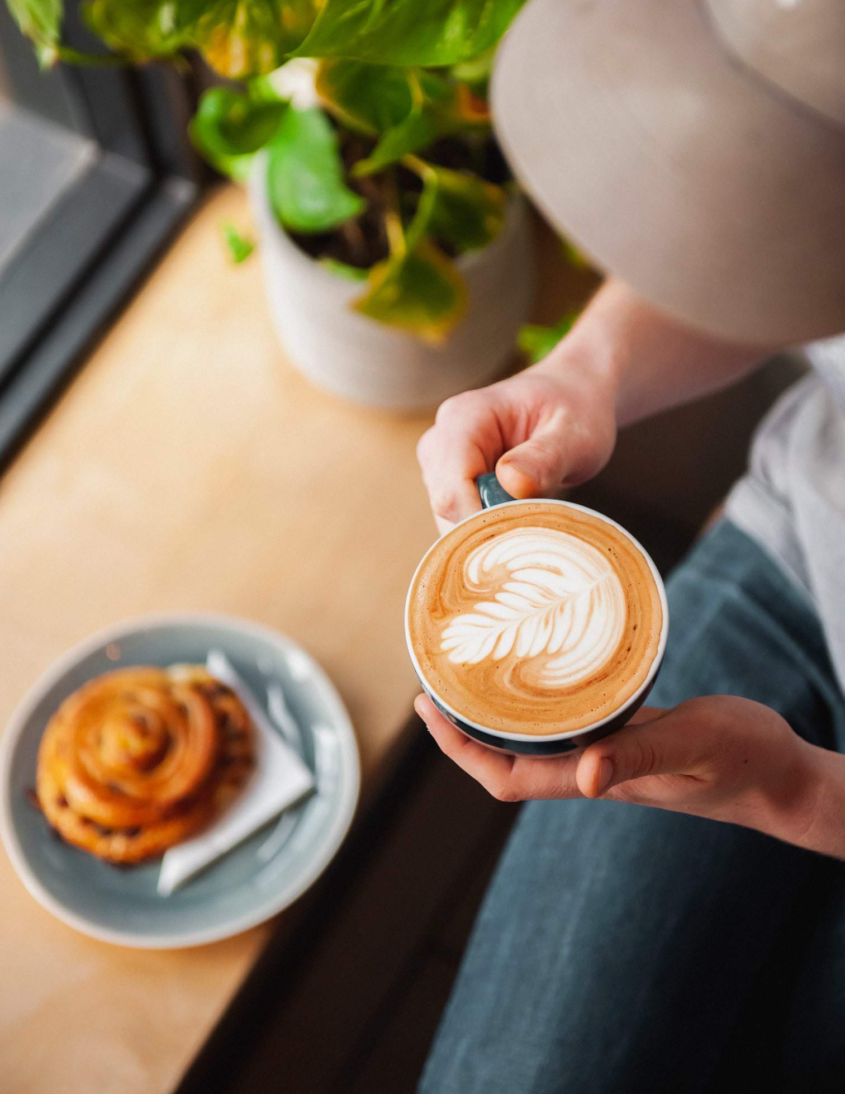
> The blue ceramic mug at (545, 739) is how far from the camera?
50.8 cm
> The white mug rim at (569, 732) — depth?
50.9 cm
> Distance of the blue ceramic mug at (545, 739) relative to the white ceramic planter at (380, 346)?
32.4 cm
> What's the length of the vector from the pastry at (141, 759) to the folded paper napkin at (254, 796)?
6.5 cm
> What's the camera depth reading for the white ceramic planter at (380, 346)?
76.5 cm
